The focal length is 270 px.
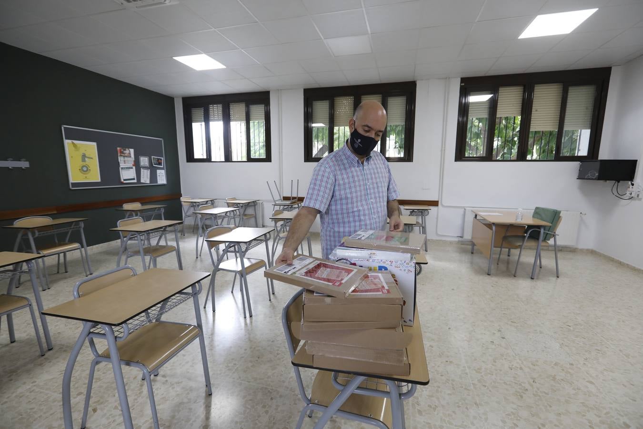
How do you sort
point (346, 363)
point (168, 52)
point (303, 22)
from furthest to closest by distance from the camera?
1. point (168, 52)
2. point (303, 22)
3. point (346, 363)

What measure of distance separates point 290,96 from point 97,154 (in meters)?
3.87

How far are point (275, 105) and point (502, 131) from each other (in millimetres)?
4669

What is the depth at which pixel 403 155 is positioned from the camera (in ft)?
18.7

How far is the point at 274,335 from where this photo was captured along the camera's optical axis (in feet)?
7.68

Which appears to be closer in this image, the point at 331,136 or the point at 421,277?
the point at 421,277

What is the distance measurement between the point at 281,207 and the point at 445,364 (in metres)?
5.02

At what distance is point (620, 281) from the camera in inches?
138

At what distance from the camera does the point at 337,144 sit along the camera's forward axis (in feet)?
19.8

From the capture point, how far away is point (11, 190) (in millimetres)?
3879

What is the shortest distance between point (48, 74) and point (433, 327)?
21.1 ft

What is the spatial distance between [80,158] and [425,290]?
5873 mm

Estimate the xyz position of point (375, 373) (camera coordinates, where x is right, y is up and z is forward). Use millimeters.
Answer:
(156, -462, 792)

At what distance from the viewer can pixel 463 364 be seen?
77.7 inches

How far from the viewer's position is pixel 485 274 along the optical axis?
376 centimetres

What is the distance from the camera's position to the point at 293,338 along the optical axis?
116 centimetres

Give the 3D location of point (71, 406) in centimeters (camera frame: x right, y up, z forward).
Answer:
(-146, -112, 159)

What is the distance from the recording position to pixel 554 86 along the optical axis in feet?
16.0

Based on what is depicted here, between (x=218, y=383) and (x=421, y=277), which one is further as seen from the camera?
(x=421, y=277)

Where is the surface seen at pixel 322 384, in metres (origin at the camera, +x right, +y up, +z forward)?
(0.00, -0.77, 1.24)

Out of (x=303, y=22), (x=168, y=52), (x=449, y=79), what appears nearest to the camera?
(x=303, y=22)

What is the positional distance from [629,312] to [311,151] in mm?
5374

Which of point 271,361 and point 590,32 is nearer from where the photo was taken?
point 271,361
